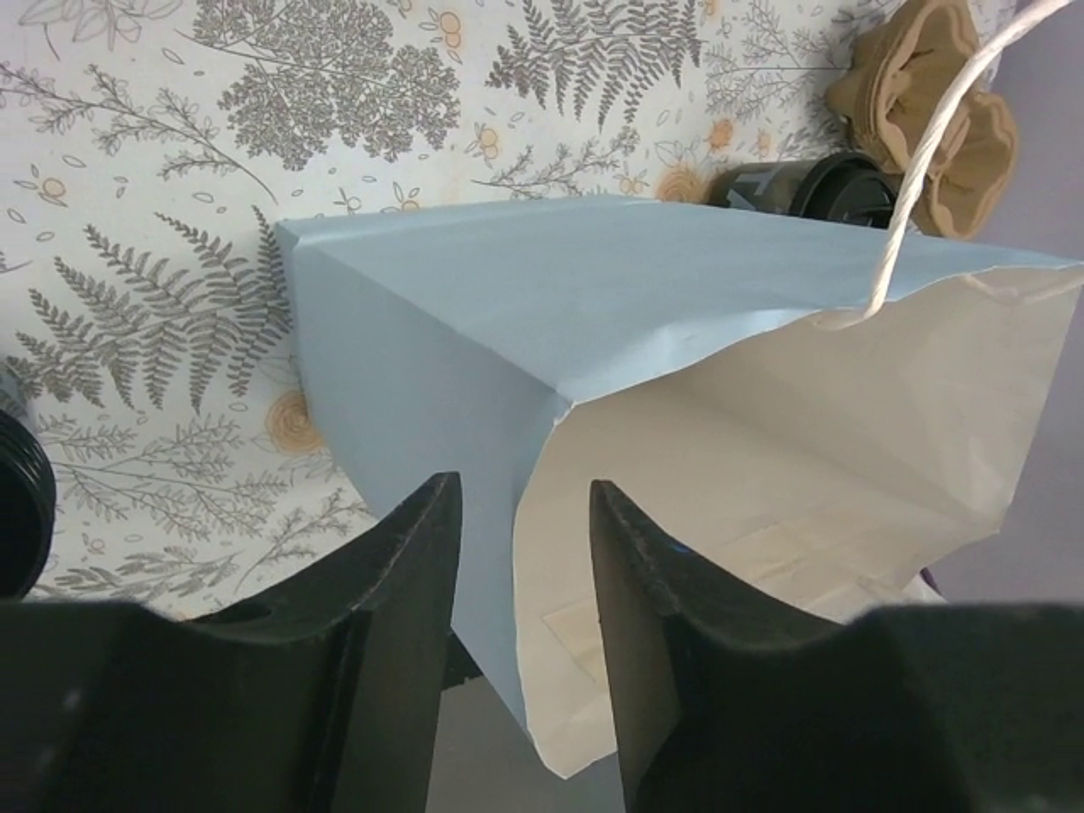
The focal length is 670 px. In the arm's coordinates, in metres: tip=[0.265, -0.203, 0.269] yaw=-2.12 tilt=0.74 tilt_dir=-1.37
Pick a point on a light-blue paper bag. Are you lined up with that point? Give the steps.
Light-blue paper bag: at (536, 348)
Where the gripper would land if it went straight down: (495, 472)
Gap right in the image ≈ 0.016 m
Gap up in the image ≈ 0.026 m
Image right, in the arm's axes = (cos(yaw), sin(yaw)) = (cos(-2.12), sin(-2.12)) = (-0.522, -0.853)
Image up, in the arm's axes = (-sin(yaw), cos(yaw)) = (0.853, -0.522)
Move = gap right × image right + gap up × image up = 0.016 × (-0.522, -0.853) + 0.026 × (0.853, -0.522) = (0.014, -0.027) m
New position = tip + move = (0.265, -0.203) + (0.014, -0.027) = (0.279, -0.230) m
Distance to move = √(0.014² + (-0.027)²) = 0.030 m
Lined up (within 0.02 m)? 0.030 ≥ 0.02, so no
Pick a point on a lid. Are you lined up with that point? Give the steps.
Lid: at (844, 187)
Where the gripper would land if it went straight down: (495, 472)
Gap right in the image ≈ 0.311 m
Gap up in the image ≈ 0.046 m
Image right, in the arm's axes = (cos(yaw), sin(yaw)) = (cos(-2.12), sin(-2.12)) = (-0.522, -0.853)
Image up, in the arm's axes = (-sin(yaw), cos(yaw)) = (0.853, -0.522)
Move = gap right × image right + gap up × image up = 0.311 × (-0.522, -0.853) + 0.046 × (0.853, -0.522) = (-0.123, -0.289) m
New position = tip + move = (0.265, -0.203) + (-0.123, -0.289) = (0.142, -0.492) m
Distance to move = √((-0.123)² + (-0.289)²) = 0.314 m
Lined up (within 0.02 m)? 0.314 ≥ 0.02, so no
